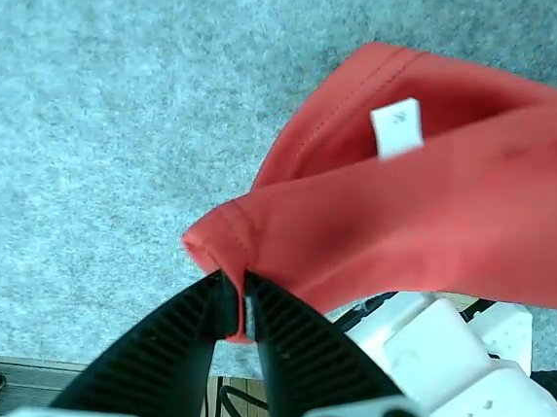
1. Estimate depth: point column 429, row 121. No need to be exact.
172 millimeters.
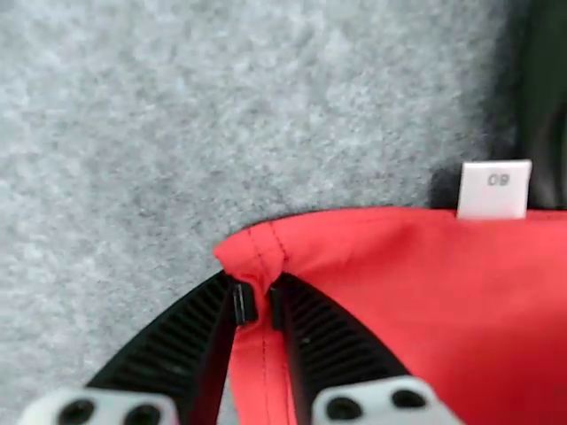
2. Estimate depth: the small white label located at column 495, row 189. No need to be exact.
101 millimeters.
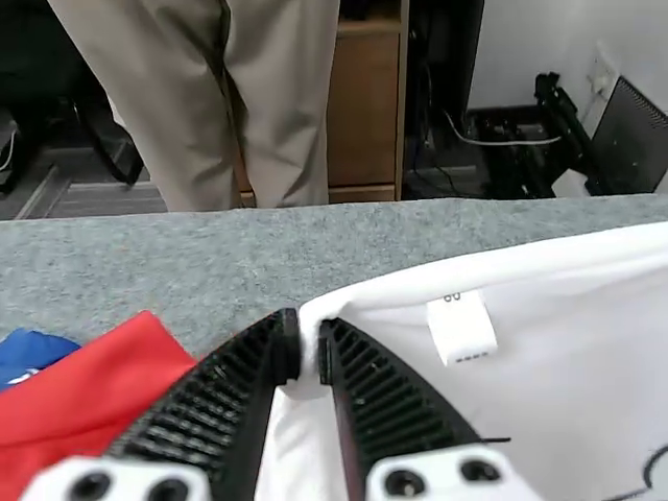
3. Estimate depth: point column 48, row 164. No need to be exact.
1427 millimeters.
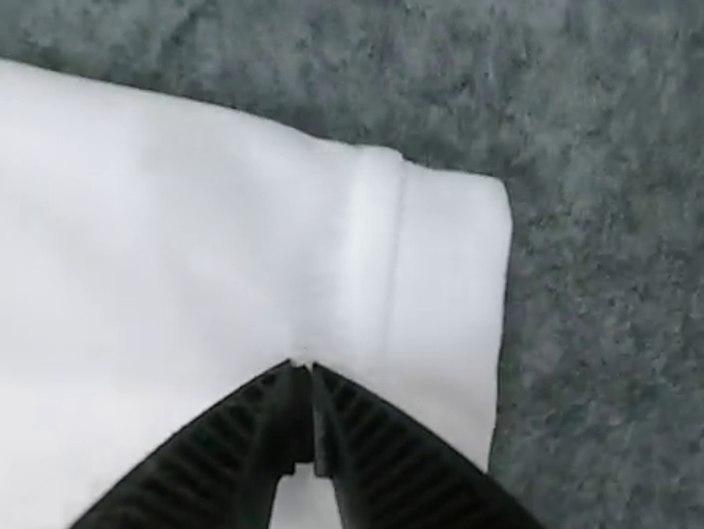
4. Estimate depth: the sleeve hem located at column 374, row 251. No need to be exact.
129 millimeters.
